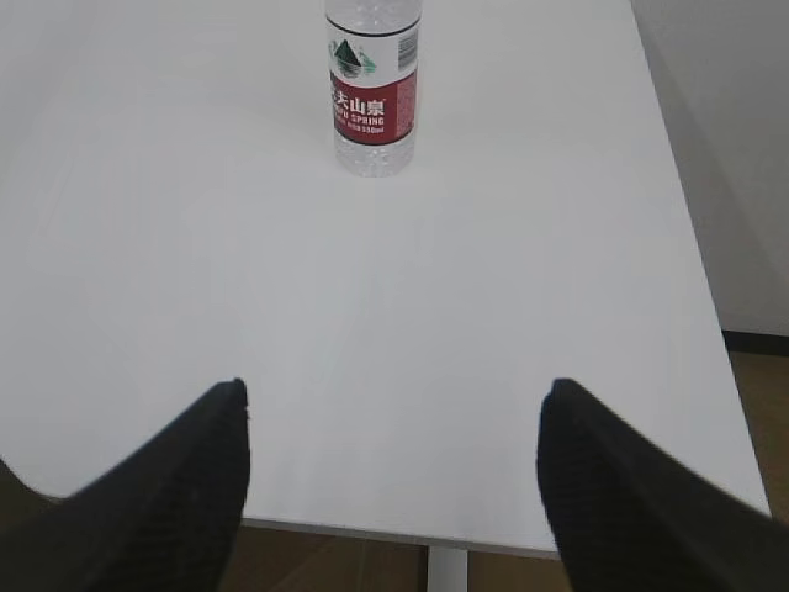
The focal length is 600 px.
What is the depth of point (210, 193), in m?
0.466
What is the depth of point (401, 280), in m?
0.421
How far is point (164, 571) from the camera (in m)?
0.079
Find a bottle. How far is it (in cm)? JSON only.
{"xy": [374, 33], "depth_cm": 38.2}
